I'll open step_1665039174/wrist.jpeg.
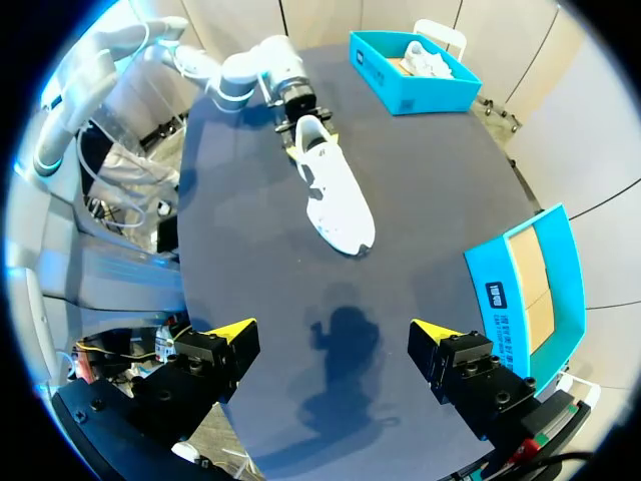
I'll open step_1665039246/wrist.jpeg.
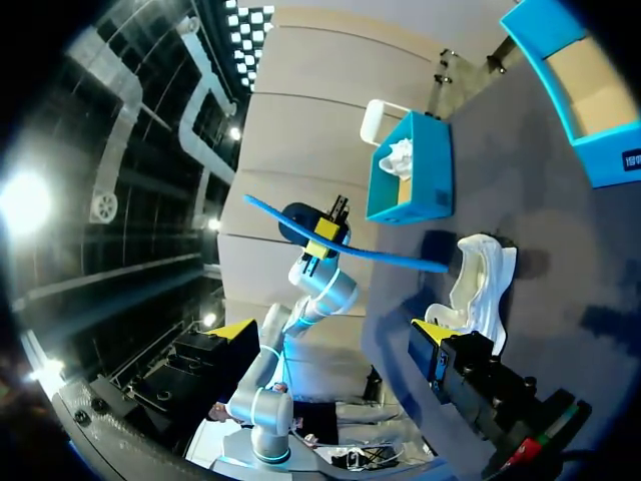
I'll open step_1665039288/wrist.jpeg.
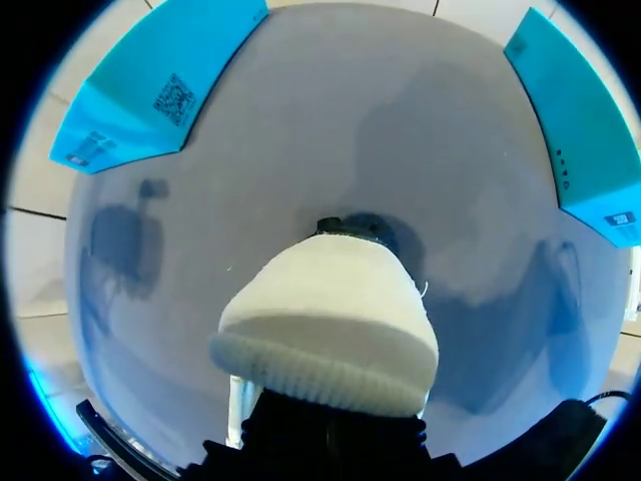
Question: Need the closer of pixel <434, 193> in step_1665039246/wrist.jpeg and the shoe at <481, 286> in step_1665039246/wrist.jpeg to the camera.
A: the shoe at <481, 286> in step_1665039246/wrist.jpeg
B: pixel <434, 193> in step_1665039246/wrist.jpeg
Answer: A

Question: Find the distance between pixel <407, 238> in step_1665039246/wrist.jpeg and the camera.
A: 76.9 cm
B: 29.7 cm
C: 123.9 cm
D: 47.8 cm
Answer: A

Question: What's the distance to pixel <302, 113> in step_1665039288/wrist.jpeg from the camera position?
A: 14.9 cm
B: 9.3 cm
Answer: A

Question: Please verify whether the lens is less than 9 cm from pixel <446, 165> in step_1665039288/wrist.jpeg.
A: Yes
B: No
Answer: B

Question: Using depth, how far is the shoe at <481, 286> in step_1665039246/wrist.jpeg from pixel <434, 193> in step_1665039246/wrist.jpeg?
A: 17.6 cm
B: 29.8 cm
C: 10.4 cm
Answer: B

